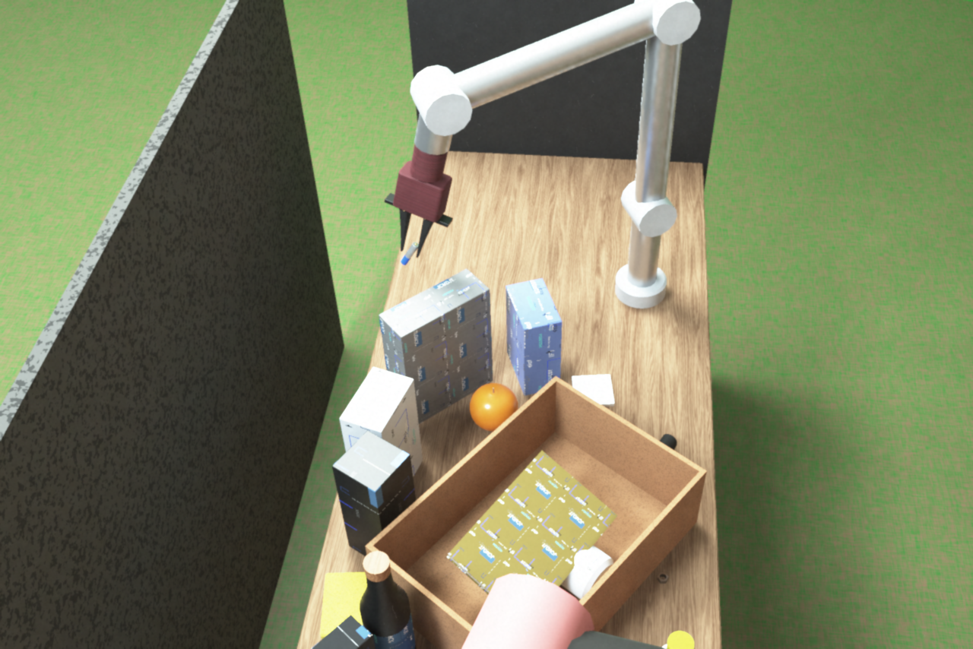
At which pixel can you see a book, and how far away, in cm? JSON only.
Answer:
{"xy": [533, 528], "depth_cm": 142.2}

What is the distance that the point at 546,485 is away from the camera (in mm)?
1452

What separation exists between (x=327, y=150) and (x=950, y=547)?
198.2 centimetres

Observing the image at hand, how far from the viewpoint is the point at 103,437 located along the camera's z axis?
135.4 cm

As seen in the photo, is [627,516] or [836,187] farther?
[836,187]

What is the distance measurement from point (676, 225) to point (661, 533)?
0.728 m

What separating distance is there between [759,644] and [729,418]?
1.823ft

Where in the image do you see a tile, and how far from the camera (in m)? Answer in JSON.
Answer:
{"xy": [595, 387], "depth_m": 1.699}

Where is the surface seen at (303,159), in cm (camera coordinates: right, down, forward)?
(-36.7, -33.2, 217.4)

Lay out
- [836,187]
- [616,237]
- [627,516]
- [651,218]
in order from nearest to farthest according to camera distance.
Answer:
1. [627,516]
2. [651,218]
3. [616,237]
4. [836,187]

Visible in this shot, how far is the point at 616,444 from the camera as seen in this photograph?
60.80 inches

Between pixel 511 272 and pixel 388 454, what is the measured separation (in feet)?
1.945

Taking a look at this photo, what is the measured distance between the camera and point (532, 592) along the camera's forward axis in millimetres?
927

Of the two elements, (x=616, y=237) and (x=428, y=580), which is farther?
(x=616, y=237)

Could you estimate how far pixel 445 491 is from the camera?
145.8 centimetres

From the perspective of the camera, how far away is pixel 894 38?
3.538 metres

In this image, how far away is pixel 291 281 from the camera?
2143 millimetres

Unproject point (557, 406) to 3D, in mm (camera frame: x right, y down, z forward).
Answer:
(105, 120, 1596)

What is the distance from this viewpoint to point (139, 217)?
1.419 meters
